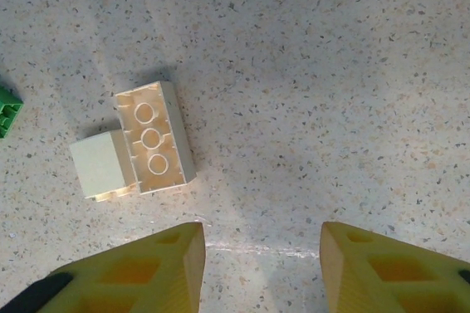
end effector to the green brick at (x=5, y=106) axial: 0.137 meters
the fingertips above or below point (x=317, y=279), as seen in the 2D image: Above
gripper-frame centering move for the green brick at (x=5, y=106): Left 0.178 meters / down 0.020 meters
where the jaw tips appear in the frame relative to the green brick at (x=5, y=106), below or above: Below
